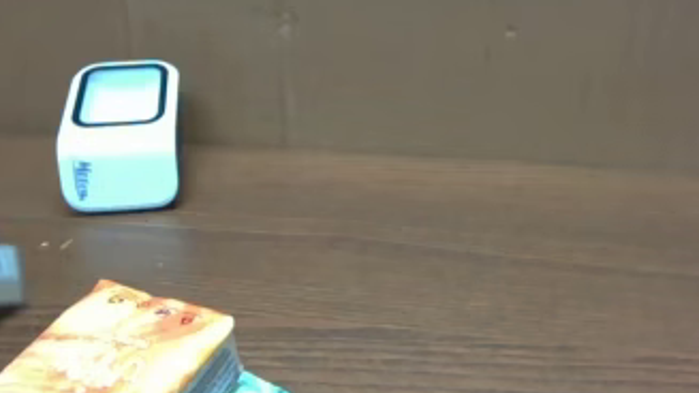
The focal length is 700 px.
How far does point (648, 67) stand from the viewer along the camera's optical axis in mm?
563

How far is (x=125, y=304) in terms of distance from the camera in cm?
20.7

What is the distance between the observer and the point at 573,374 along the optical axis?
37.7cm

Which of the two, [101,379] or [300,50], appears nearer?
[101,379]

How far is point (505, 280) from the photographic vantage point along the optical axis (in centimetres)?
45.6

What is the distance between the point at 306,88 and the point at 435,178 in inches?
5.54

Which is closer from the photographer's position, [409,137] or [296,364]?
[296,364]

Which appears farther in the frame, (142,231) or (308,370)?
(142,231)

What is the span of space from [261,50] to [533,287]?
1.042 ft

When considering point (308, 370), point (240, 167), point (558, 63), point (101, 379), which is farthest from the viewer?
point (240, 167)

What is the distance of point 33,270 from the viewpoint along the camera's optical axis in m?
0.47

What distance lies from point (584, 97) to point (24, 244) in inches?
17.99

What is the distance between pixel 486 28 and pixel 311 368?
1.079 feet

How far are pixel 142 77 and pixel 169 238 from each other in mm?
152

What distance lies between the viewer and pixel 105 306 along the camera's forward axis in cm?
20.7

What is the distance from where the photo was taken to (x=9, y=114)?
2.270 feet

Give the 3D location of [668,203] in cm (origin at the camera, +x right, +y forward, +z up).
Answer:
(25.0, 55.2, -0.6)

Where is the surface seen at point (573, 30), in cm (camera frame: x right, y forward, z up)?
(18.0, 56.1, 13.4)

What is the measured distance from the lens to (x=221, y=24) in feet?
2.00

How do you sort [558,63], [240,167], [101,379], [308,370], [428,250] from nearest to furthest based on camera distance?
[101,379]
[308,370]
[428,250]
[558,63]
[240,167]

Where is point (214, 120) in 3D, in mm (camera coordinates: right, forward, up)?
(-128, 653, 72)

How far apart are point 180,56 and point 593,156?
37.8cm

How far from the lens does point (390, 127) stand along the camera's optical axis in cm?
62.5
